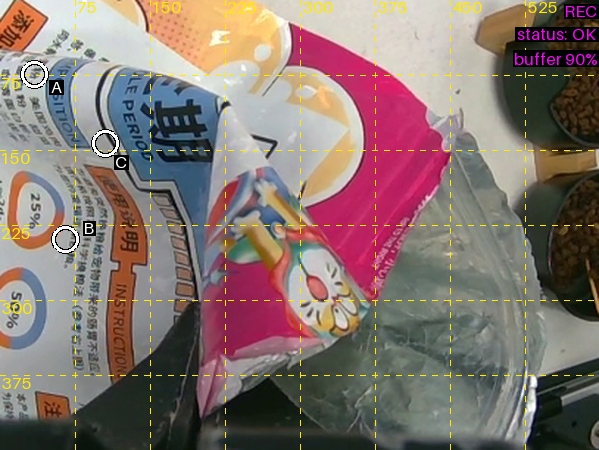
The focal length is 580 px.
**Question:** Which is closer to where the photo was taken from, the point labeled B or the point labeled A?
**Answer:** point labeled A

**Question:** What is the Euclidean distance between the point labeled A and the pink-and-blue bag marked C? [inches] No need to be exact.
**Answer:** 1

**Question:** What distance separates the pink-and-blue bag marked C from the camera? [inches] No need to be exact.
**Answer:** 5

